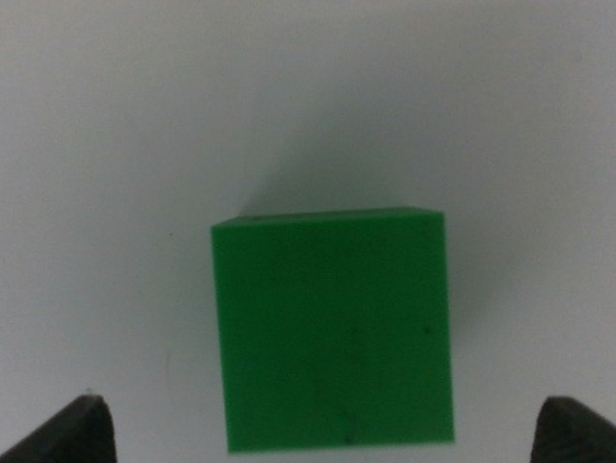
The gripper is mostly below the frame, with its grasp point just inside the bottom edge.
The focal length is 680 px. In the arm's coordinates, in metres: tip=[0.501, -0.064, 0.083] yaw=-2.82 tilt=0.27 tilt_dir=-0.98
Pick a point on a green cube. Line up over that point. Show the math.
Green cube: at (333, 332)
Going straight down, the gripper lands at: (325, 401)
Gap right in the picture ≈ 0.001 m
Gap up in the picture ≈ 0.015 m
Picture right, in the arm's axes = (cos(yaw), sin(yaw)) = (cos(-2.82), sin(-2.82)) = (-0.949, -0.316)
Picture up, in the arm's axes = (-sin(yaw), cos(yaw)) = (0.316, -0.949)
Move = gap right × picture right + gap up × picture up = 0.001 × (-0.949, -0.316) + 0.015 × (0.316, -0.949) = (0.004, -0.015) m
New position = tip + move = (0.501, -0.064) + (0.004, -0.015) = (0.505, -0.079) m
Distance to move = √(0.004² + (-0.015)²) = 0.016 m
Lined up to begin with (within 0.02 m)? 0.016 < 0.02, so yes
